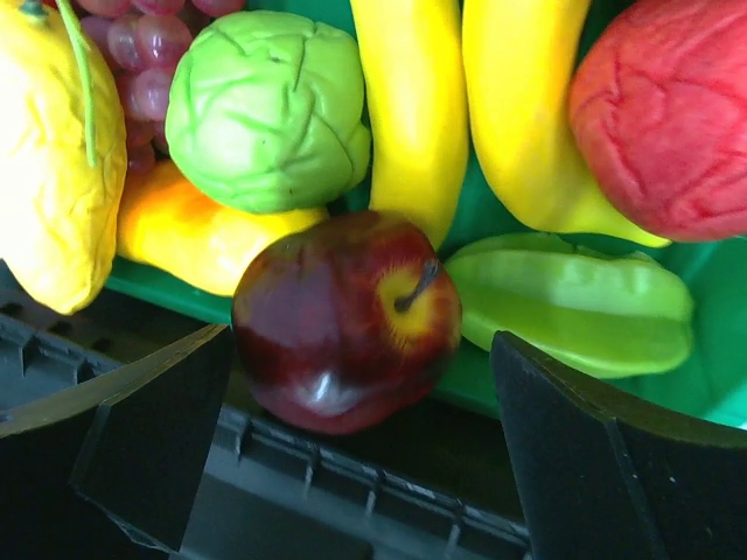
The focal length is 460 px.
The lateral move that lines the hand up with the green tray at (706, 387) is 116 millimeters right.
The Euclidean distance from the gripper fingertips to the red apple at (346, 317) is 21 millimeters.
